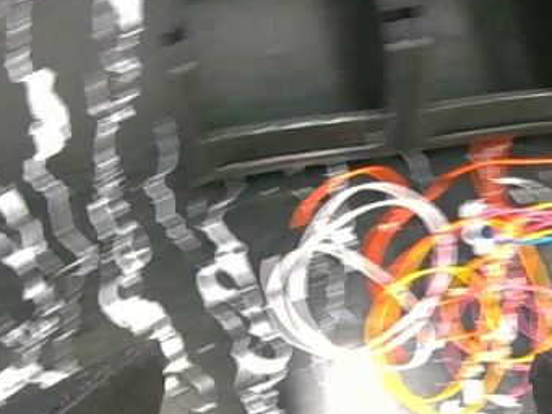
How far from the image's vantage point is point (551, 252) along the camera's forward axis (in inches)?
15.13

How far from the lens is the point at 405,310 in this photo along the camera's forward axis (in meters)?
0.369

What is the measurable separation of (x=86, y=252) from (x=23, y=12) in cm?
15.1

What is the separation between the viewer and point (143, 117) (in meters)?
0.396

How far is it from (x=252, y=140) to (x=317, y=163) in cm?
4.0

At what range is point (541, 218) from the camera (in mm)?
390

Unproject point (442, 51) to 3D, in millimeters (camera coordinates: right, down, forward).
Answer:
(109, -101, 415)

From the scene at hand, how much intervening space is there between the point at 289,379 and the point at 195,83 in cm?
16.7

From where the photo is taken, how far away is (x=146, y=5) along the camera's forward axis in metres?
0.416

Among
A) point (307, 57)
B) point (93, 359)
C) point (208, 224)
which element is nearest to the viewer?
point (93, 359)

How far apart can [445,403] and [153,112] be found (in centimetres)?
24.5

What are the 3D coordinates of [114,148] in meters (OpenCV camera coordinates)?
(-0.093, -0.033, 0.390)

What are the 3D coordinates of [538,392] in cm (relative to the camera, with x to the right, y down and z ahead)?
(6.2, 4.4, 14.0)

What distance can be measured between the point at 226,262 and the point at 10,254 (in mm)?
118

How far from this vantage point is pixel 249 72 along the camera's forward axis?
0.406 m

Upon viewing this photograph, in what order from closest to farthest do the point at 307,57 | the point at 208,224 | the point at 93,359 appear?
the point at 93,359 → the point at 208,224 → the point at 307,57

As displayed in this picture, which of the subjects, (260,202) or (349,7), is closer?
(260,202)

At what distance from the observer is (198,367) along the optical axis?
0.357m

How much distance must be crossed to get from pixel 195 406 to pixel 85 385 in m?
0.252

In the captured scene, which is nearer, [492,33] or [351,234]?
[351,234]

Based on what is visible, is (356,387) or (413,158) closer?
(356,387)

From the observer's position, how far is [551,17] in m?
0.391

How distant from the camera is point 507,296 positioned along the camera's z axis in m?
0.375
